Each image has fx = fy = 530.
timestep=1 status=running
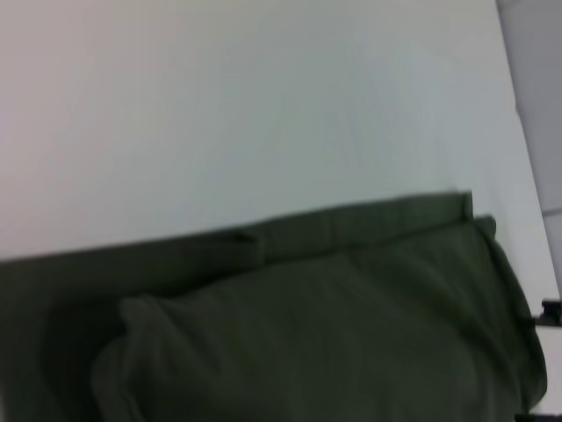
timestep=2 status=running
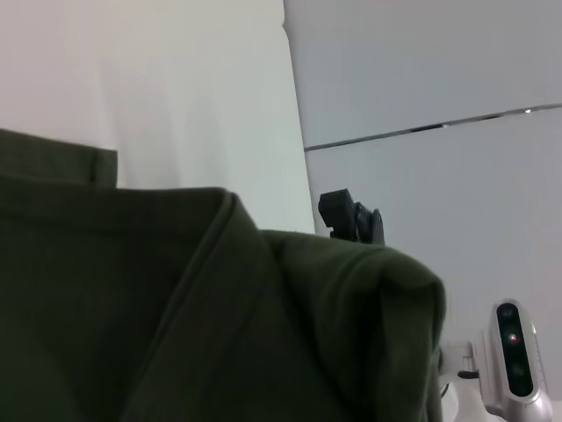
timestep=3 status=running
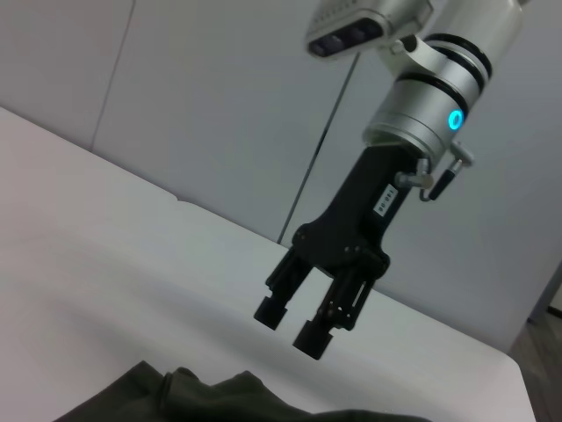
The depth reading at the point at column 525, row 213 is 75 cm.
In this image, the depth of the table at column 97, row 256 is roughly 59 cm.
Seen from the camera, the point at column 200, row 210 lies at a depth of 87 cm.
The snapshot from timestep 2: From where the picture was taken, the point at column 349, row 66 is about 75 cm away.
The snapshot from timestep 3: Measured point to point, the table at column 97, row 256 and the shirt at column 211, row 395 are 25 cm apart.
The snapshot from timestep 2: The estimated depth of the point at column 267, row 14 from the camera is 71 cm.
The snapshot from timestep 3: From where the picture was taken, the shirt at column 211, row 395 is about 41 cm away.
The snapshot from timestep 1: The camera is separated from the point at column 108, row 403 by 19 cm.
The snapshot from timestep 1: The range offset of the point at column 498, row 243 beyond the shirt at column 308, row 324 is 35 cm.
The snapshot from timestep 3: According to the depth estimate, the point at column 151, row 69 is 88 cm from the camera.
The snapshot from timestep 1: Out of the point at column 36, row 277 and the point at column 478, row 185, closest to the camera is the point at column 36, row 277.
